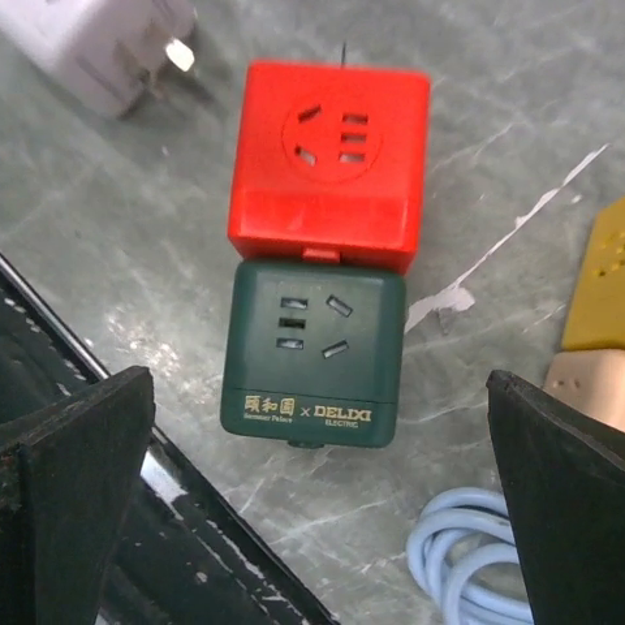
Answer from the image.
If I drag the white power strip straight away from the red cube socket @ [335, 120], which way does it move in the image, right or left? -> left
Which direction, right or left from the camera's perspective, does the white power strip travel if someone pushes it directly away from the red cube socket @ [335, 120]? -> left
